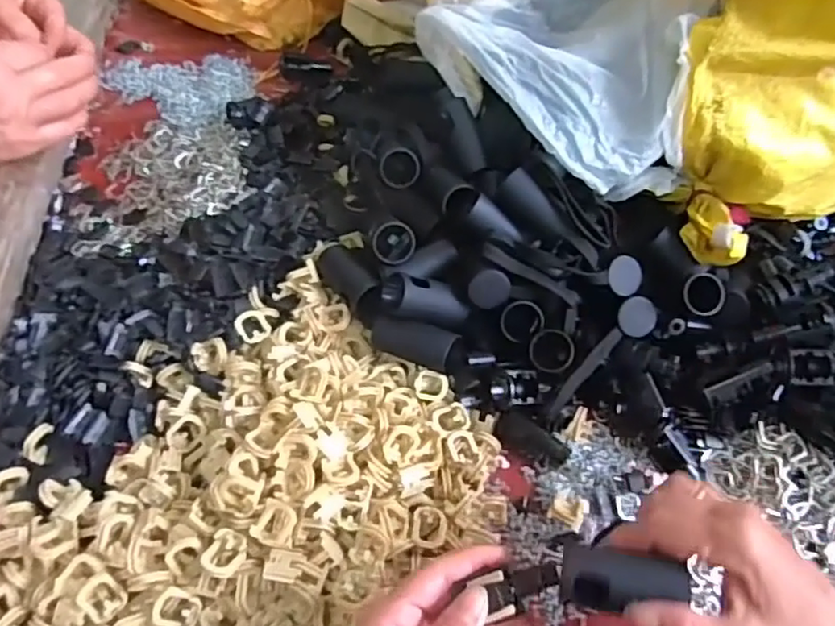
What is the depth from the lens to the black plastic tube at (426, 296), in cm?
46.8
